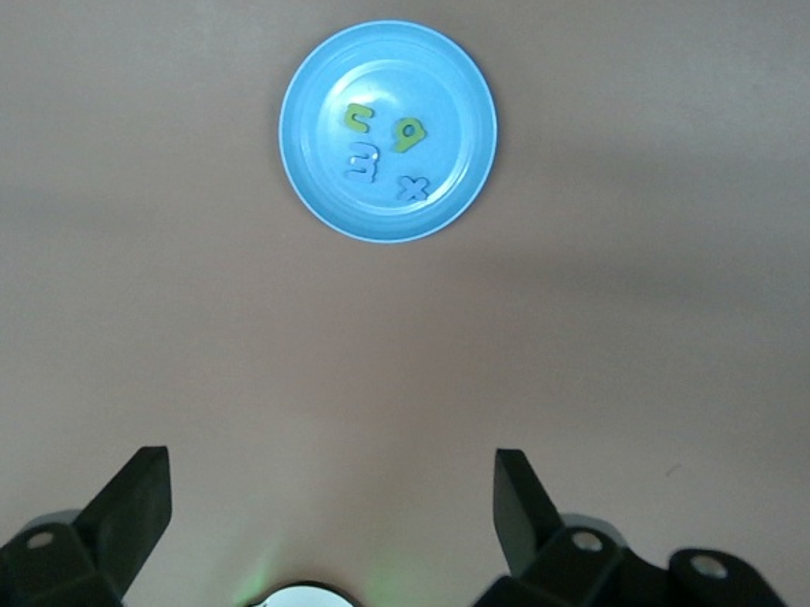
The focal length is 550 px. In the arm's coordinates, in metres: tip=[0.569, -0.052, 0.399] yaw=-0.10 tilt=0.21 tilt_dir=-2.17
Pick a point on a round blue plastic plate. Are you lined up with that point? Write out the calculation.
Round blue plastic plate: at (387, 121)
Going straight down, the gripper lands at: (396, 228)
Gap right in the picture ≈ -0.008 m
Gap up in the picture ≈ 0.101 m
Picture right, in the arm's axes = (cos(yaw), sin(yaw)) = (cos(-0.10), sin(-0.10)) = (0.995, -0.100)
Picture up, in the arm's axes = (-sin(yaw), cos(yaw)) = (0.100, 0.995)
Move = gap right × picture right + gap up × picture up = -0.008 × (0.995, -0.100) + 0.101 × (0.100, 0.995) = (0.002, 0.101) m
Goal = tip + move = (0.569, -0.052) + (0.002, 0.101) = (0.571, 0.049) m
Distance to move = √(0.002² + 0.101²) = 0.101 m
Lined up (within 0.02 m)? 0.101 ≥ 0.02, so no
